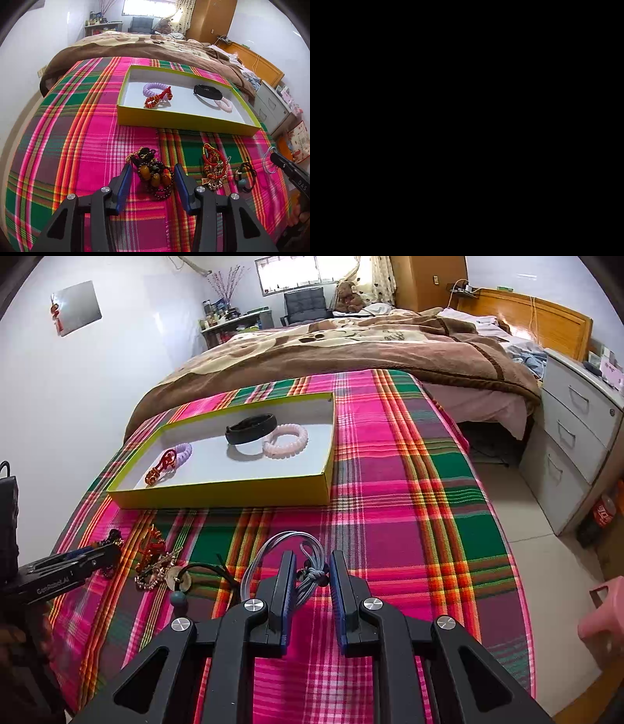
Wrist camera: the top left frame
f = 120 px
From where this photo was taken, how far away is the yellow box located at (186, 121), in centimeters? It's about 15.7 centimeters away.
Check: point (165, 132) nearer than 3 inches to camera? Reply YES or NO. NO
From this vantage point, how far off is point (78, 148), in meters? Roughly 0.128 meters from the viewpoint.
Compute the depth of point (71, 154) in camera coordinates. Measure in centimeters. It's 12.2 centimeters away.
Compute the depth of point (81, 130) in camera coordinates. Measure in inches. The depth is 5.7 inches.
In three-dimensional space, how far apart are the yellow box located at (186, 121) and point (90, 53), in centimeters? Looks like 70.4 centimeters.
